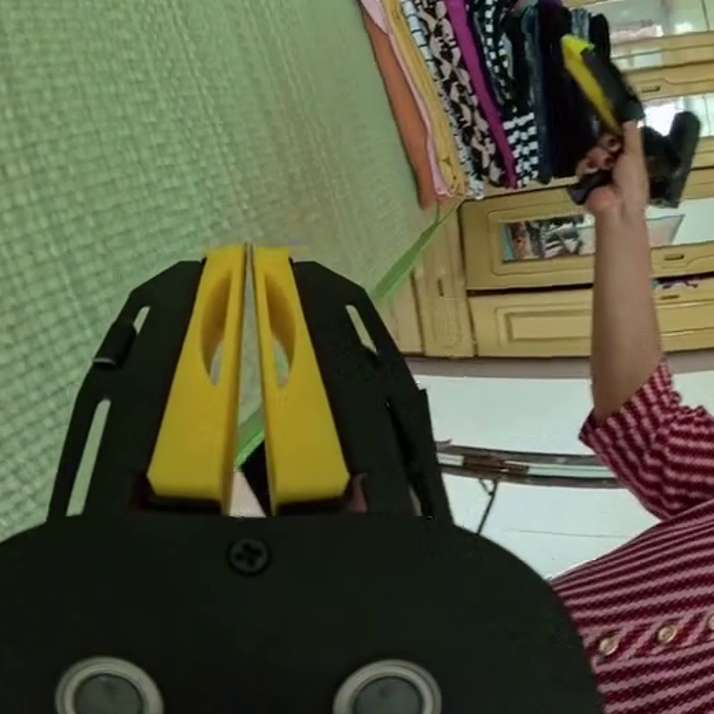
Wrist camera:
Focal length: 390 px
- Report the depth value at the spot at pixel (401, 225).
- It's 0.591m away.
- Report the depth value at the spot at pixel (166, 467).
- It's 0.065m away.
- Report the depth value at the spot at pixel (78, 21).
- It's 0.130m away.
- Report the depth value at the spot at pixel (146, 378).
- It's 0.075m away.
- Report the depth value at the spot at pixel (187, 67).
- It's 0.214m away.
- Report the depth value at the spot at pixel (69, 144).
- It's 0.149m away.
